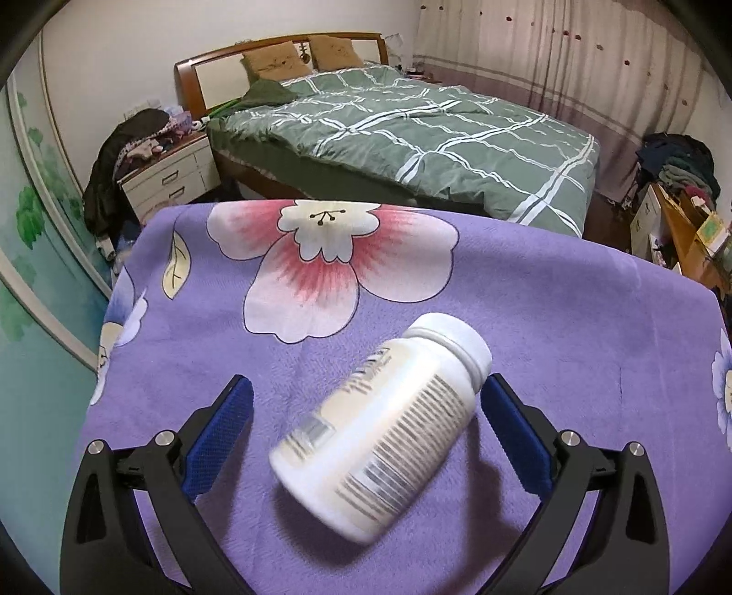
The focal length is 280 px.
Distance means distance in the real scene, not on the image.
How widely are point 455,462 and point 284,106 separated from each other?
1513mm

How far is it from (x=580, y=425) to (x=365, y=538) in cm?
11.9

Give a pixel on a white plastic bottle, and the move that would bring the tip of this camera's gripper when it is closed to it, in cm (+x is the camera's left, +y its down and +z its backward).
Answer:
(384, 426), offset (-0.6, 0.0, 5.7)

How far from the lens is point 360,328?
142mm

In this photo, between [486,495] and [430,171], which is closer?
[486,495]

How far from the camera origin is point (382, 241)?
15.8 centimetres

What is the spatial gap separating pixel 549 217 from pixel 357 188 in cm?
49.6

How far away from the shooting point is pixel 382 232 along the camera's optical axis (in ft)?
0.519

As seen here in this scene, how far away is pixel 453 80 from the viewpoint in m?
2.154

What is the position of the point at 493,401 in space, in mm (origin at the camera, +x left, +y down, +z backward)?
(-49, 37, -93)

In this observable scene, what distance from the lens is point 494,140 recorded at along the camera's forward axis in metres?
0.784

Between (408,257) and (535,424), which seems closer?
(535,424)

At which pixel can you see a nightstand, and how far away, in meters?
(169, 174), 1.190 meters

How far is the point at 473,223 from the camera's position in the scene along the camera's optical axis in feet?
0.523

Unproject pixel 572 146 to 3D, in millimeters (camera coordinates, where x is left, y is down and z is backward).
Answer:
(-992, -734, -901)

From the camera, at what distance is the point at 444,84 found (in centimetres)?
223.9

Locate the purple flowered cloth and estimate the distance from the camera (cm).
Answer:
[572,321], 13.5 cm

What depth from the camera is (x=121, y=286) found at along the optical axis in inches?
6.53

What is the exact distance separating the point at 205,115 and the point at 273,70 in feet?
1.756

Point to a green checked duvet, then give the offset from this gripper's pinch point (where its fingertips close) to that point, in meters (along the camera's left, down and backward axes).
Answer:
(412, 137), offset (-0.148, -0.524, -0.601)

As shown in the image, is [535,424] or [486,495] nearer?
[535,424]
